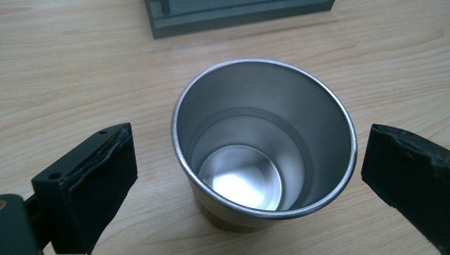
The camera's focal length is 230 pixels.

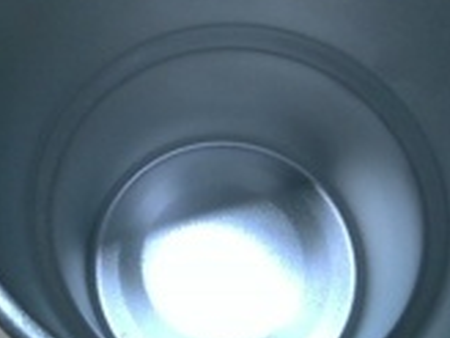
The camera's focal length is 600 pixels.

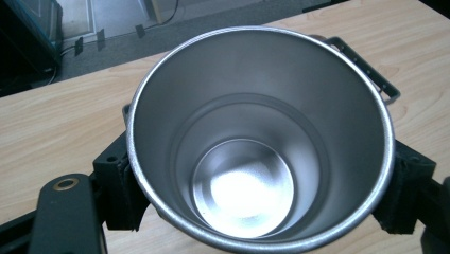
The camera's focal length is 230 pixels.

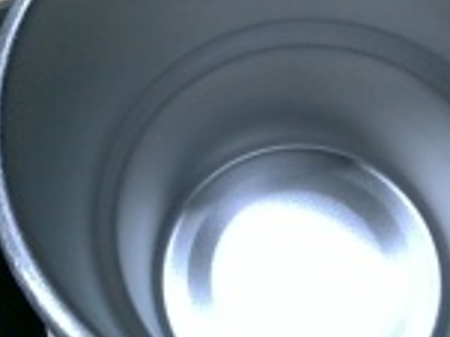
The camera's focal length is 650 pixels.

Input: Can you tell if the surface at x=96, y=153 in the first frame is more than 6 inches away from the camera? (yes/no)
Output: no
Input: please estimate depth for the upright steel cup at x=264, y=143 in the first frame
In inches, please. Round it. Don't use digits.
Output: seven inches
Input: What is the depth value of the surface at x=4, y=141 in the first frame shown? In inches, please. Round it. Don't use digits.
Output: seven inches
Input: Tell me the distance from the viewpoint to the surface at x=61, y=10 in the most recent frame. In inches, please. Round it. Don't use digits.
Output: three inches
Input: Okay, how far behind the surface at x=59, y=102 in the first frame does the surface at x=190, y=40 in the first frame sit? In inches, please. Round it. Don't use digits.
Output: two inches
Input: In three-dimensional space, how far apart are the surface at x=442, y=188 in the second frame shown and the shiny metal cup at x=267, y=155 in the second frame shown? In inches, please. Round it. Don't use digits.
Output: two inches
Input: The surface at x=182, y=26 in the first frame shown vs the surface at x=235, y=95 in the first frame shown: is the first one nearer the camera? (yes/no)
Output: no
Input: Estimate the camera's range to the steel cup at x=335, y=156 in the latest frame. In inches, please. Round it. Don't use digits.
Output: five inches
